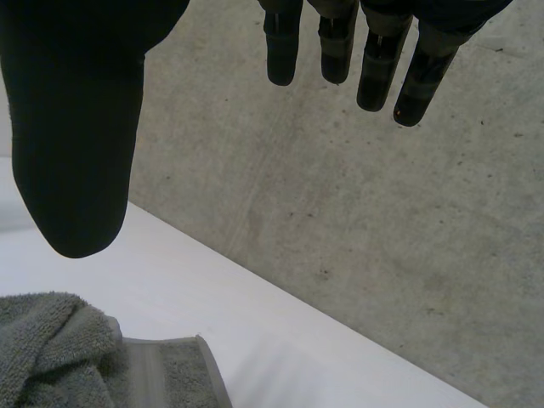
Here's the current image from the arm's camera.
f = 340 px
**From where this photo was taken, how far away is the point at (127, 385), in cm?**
Roughly 32.3 centimetres from the viewpoint.

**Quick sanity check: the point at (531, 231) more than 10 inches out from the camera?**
Yep

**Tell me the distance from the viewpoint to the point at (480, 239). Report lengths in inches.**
I'd say 22.9 inches.

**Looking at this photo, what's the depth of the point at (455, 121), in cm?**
The depth is 58.4 centimetres.

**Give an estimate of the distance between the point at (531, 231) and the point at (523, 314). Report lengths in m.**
Just about 0.143 metres.

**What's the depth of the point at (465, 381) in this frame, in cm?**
That's 59.8 centimetres.

